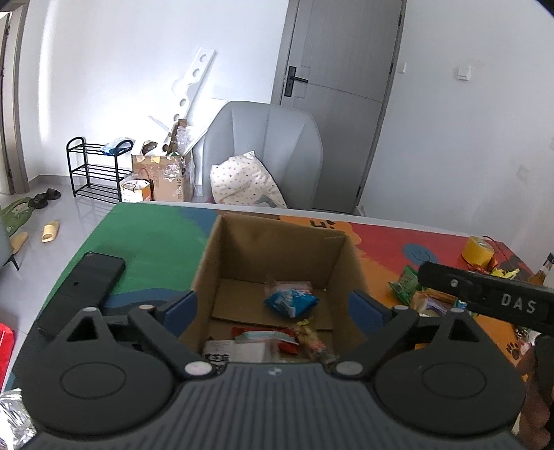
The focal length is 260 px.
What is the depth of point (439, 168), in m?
1.134
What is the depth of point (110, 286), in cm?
28.4
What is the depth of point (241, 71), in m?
1.552
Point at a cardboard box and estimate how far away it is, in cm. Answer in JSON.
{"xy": [247, 250], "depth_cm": 31.4}
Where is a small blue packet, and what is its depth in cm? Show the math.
Location: (291, 303)
Endpoints: (270, 295), (309, 308)
Apparent span = √((309 − 270)² + (308 − 295)²) = 41 px
Physical span ≈ 4.6 cm
Depth = focal length × physical span ÷ apparent span = 260 × 4.6 ÷ 41 = 29.2 cm
